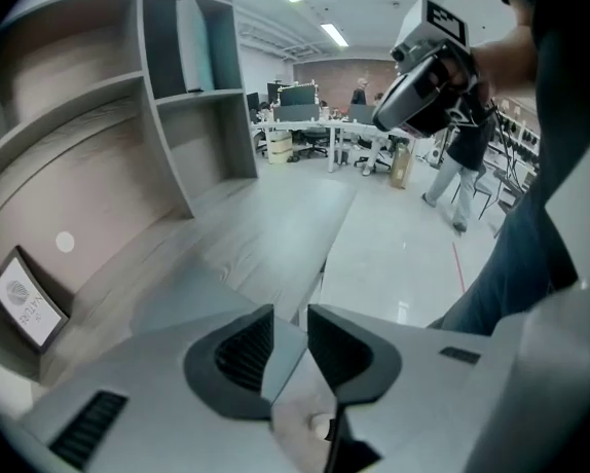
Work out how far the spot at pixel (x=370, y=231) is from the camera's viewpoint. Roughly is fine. 130 cm.
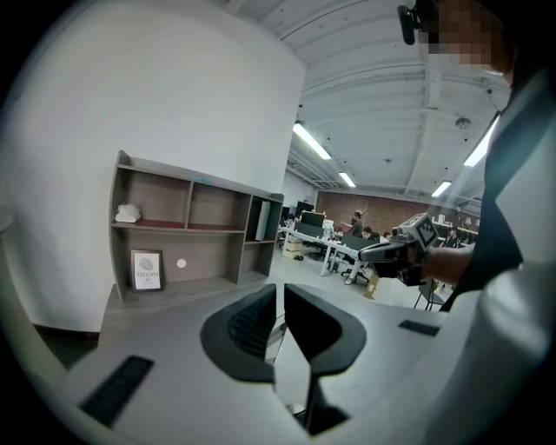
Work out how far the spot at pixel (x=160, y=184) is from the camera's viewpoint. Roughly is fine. 47 cm.
